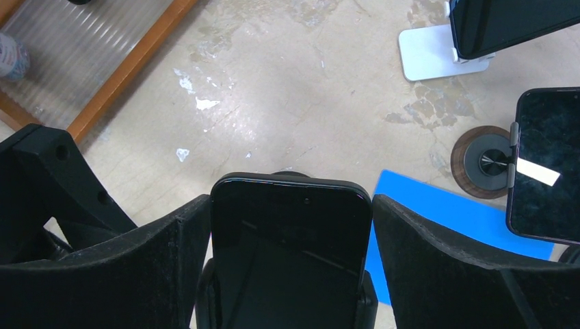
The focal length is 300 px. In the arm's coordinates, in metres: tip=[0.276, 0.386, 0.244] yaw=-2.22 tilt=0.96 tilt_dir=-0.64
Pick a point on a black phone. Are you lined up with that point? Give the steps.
Black phone: at (542, 212)
Spot straight below the gripper: (292, 199)
Gap right in the picture ≈ 0.242 m
Gap up in the picture ≈ -0.017 m
Picture right, in the arm's axes = (cos(yaw), sin(yaw)) = (cos(-2.22), sin(-2.22)) = (-0.605, -0.797)
Picture up, in the arm's axes = (-sin(yaw), cos(yaw)) = (0.797, -0.605)
Move = gap right * picture right + gap up * picture up = 0.242 * (-0.605, -0.797) + (-0.017) * (0.797, -0.605) = (-0.160, -0.183) m
Goal = tip + move = (0.276, 0.386) + (-0.160, -0.183) = (0.116, 0.203) m
Distance to move = sqrt((-0.160)^2 + (-0.183)^2) = 0.243 m
Lined up (within 0.02 m)? 0.243 >= 0.02, so no
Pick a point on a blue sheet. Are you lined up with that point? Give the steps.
Blue sheet: at (444, 207)
Spot straight below the gripper: (292, 199)
Gap right in the picture ≈ 0.189 m
Gap up in the picture ≈ -0.017 m
Picture right, in the arm's axes = (cos(yaw), sin(yaw)) = (cos(-2.22), sin(-2.22)) = (-0.605, -0.797)
Picture up, in the arm's axes = (-sin(yaw), cos(yaw)) = (0.797, -0.605)
Move = gap right * picture right + gap up * picture up = 0.189 * (-0.605, -0.797) + (-0.017) * (0.797, -0.605) = (-0.128, -0.140) m
Goal = tip + move = (0.276, 0.386) + (-0.128, -0.140) = (0.148, 0.246) m
Distance to move = sqrt((-0.128)^2 + (-0.140)^2) = 0.190 m
Lined up (within 0.02 m)? 0.190 >= 0.02, so no
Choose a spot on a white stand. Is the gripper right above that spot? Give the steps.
White stand: at (431, 61)
Spot straight below the gripper: (292, 199)
Gap right in the picture ≈ 0.173 m
Gap up in the picture ≈ 0.168 m
Picture right, in the arm's axes = (cos(yaw), sin(yaw)) = (cos(-2.22), sin(-2.22)) = (-0.605, -0.797)
Picture up, in the arm's axes = (-sin(yaw), cos(yaw)) = (0.797, -0.605)
Move = gap right * picture right + gap up * picture up = 0.173 * (-0.605, -0.797) + 0.168 * (0.797, -0.605) = (0.029, -0.240) m
Goal = tip + move = (0.276, 0.386) + (0.029, -0.240) = (0.305, 0.146) m
Distance to move = sqrt(0.029^2 + (-0.240)^2) = 0.242 m
Lined up (within 0.02 m)? 0.242 >= 0.02, so no
